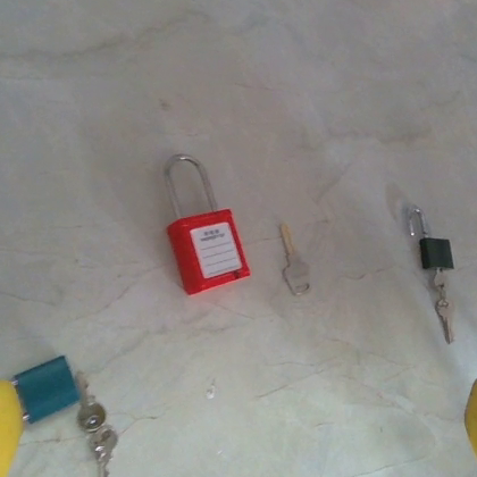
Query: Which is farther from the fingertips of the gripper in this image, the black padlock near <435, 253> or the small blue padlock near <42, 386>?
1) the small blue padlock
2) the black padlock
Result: 2
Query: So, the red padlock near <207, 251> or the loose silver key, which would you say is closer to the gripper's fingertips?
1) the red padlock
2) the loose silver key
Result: 1
